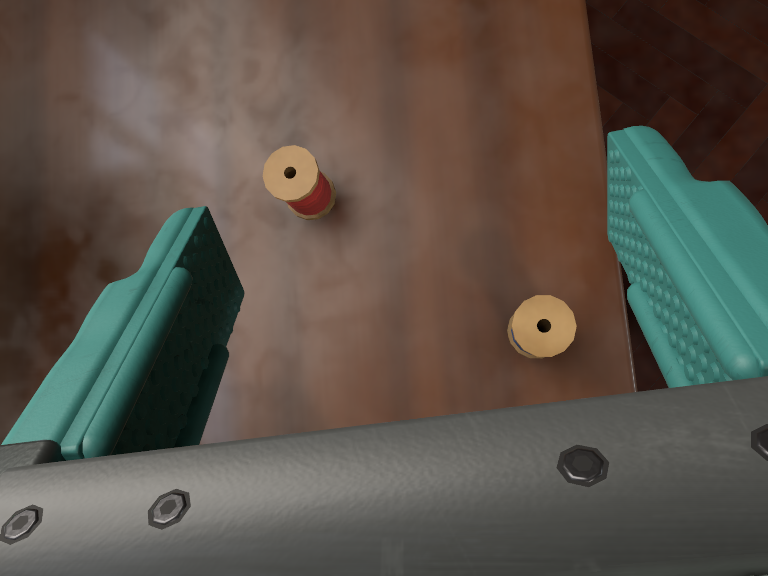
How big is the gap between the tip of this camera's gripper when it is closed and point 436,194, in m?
0.218

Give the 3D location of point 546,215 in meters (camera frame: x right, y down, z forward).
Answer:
(0.094, -0.042, 0.355)

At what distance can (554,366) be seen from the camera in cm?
34.3

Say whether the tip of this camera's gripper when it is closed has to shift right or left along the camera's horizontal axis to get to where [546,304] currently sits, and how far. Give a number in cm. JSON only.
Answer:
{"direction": "right", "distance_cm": 7.4}

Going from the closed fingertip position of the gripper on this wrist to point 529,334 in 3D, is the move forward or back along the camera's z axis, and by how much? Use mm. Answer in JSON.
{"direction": "forward", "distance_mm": 151}

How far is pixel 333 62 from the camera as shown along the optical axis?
38.6 centimetres

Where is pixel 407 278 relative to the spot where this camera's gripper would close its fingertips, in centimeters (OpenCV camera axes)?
(0.8, 1.1, 20.9)

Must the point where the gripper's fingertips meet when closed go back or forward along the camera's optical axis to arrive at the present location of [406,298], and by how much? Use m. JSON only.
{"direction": "forward", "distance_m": 0.207}

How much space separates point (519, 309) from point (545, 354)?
2.5cm

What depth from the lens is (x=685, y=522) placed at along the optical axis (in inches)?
2.08

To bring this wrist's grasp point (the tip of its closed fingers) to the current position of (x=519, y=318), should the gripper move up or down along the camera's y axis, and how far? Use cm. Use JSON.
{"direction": "down", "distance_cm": 3.2}

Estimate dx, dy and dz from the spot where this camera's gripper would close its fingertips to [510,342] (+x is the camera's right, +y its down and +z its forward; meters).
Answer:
(0.065, 0.047, 0.192)

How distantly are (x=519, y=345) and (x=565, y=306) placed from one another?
3.0 centimetres

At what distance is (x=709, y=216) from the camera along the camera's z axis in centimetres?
10.2

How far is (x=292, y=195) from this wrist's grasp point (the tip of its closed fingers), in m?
0.189

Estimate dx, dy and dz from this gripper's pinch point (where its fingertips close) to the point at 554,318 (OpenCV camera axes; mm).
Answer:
(78, 32, 150)

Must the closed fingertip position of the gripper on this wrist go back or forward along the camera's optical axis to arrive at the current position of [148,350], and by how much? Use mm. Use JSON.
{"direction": "back", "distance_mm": 42}

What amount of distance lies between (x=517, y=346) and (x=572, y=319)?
0.160ft

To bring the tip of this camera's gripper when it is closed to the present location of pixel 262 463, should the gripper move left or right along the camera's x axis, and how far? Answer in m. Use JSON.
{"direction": "left", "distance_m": 0.020}

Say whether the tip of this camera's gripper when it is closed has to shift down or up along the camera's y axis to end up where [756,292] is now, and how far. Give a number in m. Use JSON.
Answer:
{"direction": "down", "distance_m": 0.018}
